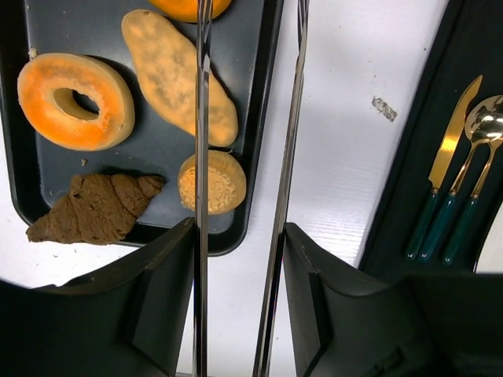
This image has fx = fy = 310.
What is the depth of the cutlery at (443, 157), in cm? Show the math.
Actual size ≈ 18.7 cm
Edges: (407, 259), (471, 82)
Size in pixels = √((471 − 407)² + (259 − 82)²) = 188 px
Depth = focal length × actual size ÷ size in pixels = 310 × 18.7 ÷ 188 = 30.8 cm
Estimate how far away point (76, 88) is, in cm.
25.7
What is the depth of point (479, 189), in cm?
31.5
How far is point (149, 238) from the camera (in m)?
0.332
